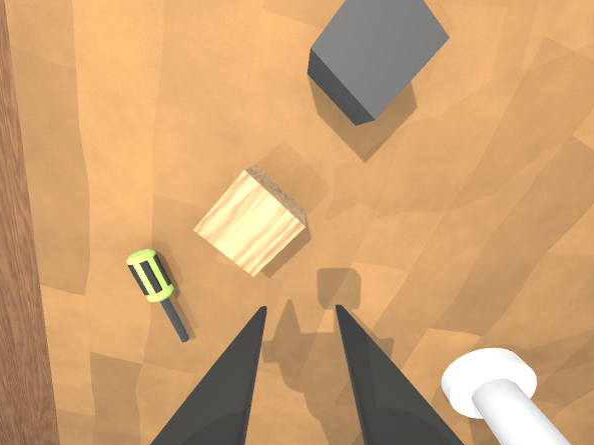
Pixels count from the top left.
You point straight at the block seen at (x=252, y=220) after moving 0.031 metres to the left and 0.039 metres up.
From the hand camera's perspective, the cube seen at (x=373, y=53) is offset from the gripper centerline by 0.126 metres up.
Out of the screwdriver and the point at (x=520, y=343), the TCP is closer to the screwdriver.
